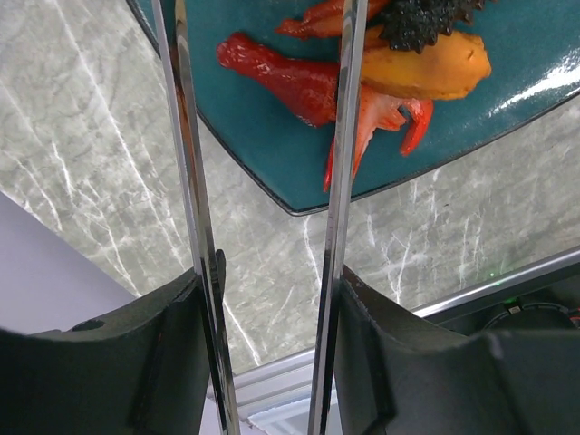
[request] what is distance of the point at x=49, y=132 to the camera
[reply] approx. 0.210 metres
[request] Estimate depth: the point at x=244, y=279.
[reply] approx. 0.275 metres
[request] I'd like to know which is nearer the camera: the point at x=54, y=252 or the point at x=330, y=84.
[reply] the point at x=330, y=84
[request] Work out how far the point at x=30, y=79 is from the camera's viewpoint.
[reply] approx. 0.192 metres
[request] Checking: how far is the point at x=258, y=227 from my camera right now?
[reply] approx. 0.246 metres
[request] Could you work out the distance between the point at x=244, y=279 and the point at x=330, y=84?
[reply] approx. 0.165 metres
[request] For this image, determine the depth of the point at x=93, y=246.
[reply] approx. 0.260 metres
